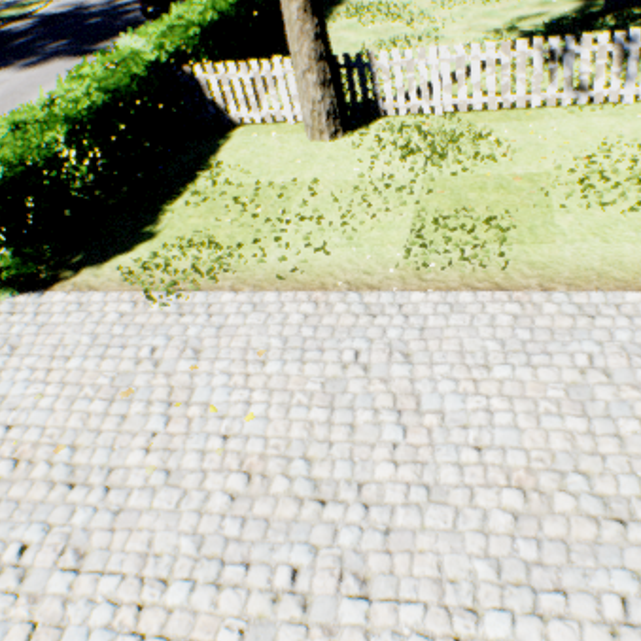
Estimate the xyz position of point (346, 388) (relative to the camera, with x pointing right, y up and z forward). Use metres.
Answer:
(0.32, -0.70, 6.43)

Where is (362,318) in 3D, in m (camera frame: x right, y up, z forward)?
(0.54, 0.04, 7.23)

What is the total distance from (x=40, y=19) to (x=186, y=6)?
14407mm

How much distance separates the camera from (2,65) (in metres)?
20.2

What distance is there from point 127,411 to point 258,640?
3034mm

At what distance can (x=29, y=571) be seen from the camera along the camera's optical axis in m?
5.63

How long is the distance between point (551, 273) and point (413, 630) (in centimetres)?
446

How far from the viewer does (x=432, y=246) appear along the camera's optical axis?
8.06 metres

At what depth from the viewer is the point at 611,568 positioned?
14.5 ft

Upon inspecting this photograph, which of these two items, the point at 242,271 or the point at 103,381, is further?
the point at 242,271

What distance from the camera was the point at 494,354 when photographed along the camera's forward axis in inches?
249

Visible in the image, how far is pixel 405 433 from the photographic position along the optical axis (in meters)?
5.80

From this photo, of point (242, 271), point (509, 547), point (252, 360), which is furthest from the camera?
point (242, 271)

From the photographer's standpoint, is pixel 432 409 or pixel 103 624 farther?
pixel 432 409

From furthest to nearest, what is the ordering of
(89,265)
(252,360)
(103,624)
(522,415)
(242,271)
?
1. (89,265)
2. (242,271)
3. (252,360)
4. (522,415)
5. (103,624)

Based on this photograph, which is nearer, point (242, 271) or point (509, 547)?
point (509, 547)

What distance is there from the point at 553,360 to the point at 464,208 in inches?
129

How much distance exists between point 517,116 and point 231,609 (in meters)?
9.42

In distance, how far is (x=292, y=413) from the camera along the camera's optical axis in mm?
6333

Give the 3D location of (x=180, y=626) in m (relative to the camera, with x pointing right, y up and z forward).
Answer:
(-1.02, -2.32, 4.93)

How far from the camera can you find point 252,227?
9.38 m

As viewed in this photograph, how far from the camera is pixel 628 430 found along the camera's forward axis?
5.26m

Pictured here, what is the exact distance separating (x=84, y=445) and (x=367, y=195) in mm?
5325
